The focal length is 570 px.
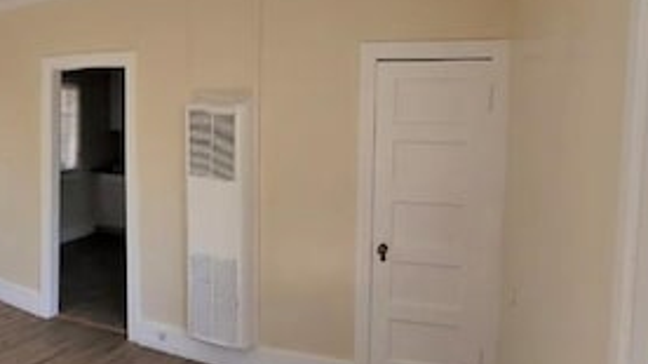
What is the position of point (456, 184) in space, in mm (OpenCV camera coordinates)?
(626, 15, 3320)

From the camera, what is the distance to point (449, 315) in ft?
11.1

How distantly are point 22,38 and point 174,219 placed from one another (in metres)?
1.97

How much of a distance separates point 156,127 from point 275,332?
1500mm

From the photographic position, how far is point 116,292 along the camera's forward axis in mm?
4808

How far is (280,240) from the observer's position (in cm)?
348

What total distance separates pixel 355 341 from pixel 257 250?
756 mm

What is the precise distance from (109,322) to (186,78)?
6.42ft

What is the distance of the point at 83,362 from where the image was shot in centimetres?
341

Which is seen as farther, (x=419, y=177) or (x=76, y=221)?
(x=76, y=221)

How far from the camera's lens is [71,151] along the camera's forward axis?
6.67 m

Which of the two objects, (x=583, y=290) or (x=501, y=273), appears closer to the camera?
(x=583, y=290)

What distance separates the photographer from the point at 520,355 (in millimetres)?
2484

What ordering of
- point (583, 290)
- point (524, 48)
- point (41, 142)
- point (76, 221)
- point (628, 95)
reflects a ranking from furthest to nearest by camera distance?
1. point (76, 221)
2. point (41, 142)
3. point (524, 48)
4. point (583, 290)
5. point (628, 95)

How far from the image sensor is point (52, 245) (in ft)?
13.4

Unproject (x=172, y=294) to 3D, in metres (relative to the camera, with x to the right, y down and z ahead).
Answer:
(-1.03, 0.76, 3.70)

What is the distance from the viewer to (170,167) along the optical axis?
3.63m

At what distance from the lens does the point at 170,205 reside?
144 inches

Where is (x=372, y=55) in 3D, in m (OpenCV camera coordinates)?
(0.21, -0.69, 3.31)

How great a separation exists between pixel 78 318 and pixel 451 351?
104 inches

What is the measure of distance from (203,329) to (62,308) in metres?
1.56

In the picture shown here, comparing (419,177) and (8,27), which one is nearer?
(419,177)

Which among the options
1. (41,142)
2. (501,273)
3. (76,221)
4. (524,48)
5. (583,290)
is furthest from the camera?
(76,221)
